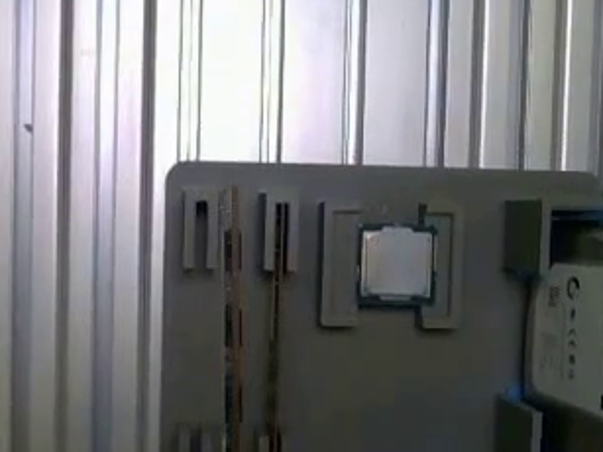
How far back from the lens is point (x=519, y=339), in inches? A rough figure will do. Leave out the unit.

15

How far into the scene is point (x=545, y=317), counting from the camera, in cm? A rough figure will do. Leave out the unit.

36

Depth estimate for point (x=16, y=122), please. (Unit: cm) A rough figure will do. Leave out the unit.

36

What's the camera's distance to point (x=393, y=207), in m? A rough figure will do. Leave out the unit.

0.37

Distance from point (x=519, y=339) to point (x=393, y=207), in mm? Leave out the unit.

87

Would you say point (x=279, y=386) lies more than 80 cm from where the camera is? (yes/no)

no

